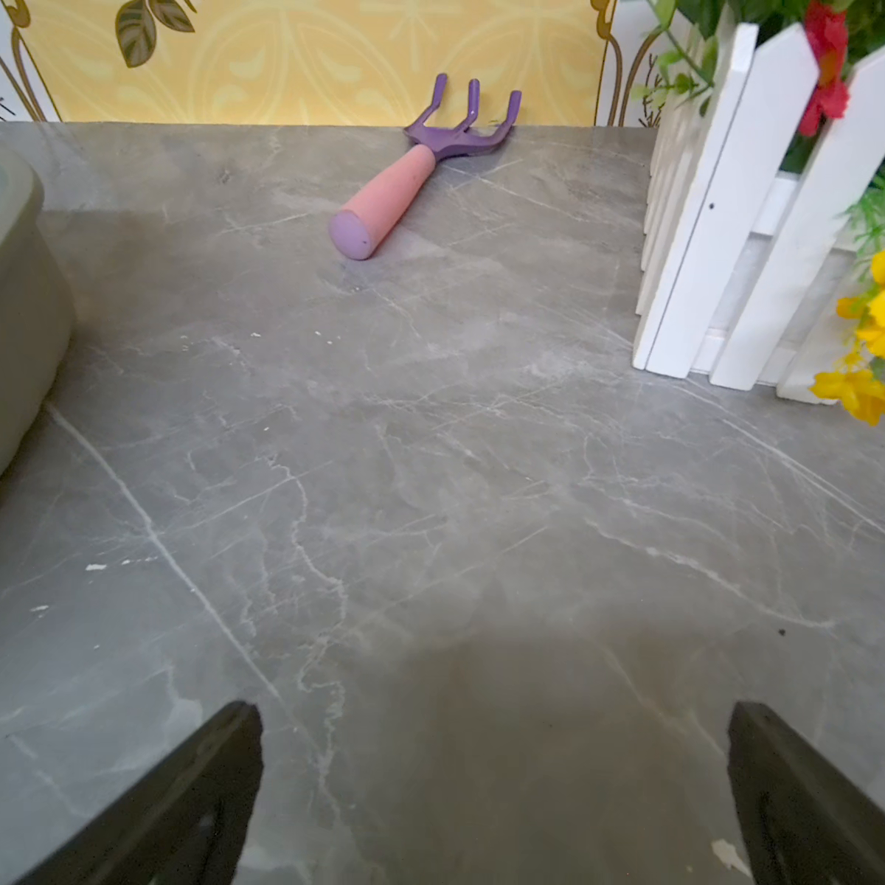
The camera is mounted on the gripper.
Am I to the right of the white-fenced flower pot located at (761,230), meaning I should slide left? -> no
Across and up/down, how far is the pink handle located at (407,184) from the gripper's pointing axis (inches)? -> To line the gripper up with the pink handle located at (407,184) in its own frame, it should move 2.0 in to the left and 3.3 in up.
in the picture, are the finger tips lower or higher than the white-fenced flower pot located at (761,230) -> In the picture, the finger tips appear lower than the white-fenced flower pot located at (761,230).
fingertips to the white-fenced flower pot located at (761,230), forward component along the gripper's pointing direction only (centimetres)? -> 13.1 cm.
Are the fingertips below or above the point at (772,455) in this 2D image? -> The fingertips appear below the point at (772,455) in the 2D image.
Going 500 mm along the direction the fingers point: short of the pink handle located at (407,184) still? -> no
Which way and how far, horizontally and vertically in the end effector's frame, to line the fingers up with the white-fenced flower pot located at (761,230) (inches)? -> In the gripper frame, pointing the fingers straight at the white-fenced flower pot located at (761,230) calls for a shift of 3.9 in to the right and 2.8 in up.
